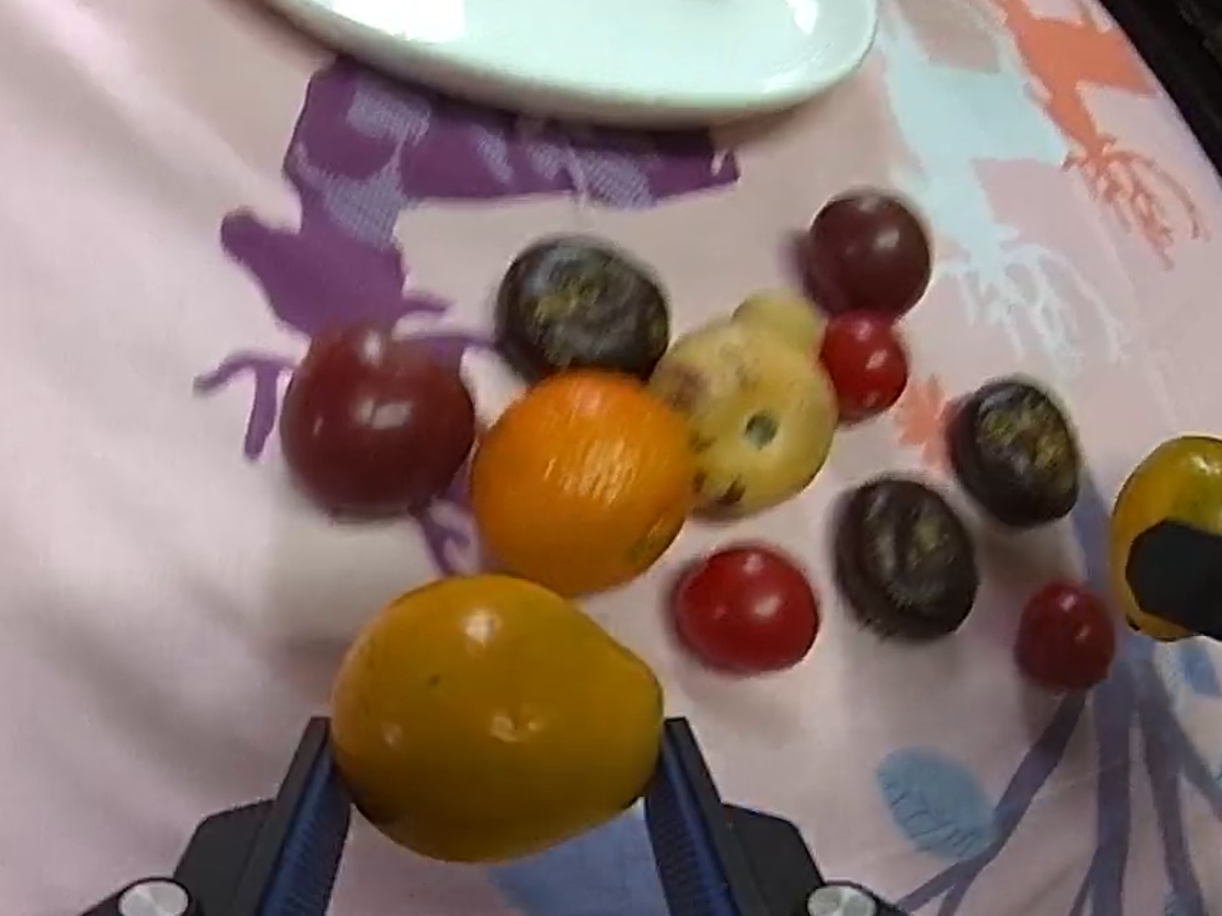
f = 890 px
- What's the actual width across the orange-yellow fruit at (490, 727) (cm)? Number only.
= 3.8
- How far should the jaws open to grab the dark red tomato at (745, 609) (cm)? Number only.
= 3.3
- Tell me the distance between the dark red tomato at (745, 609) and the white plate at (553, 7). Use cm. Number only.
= 21.5
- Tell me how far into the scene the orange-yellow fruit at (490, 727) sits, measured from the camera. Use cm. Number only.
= 9.9
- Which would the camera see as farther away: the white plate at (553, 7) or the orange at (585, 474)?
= white plate
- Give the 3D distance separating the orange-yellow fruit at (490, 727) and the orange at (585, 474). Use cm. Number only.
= 8.0
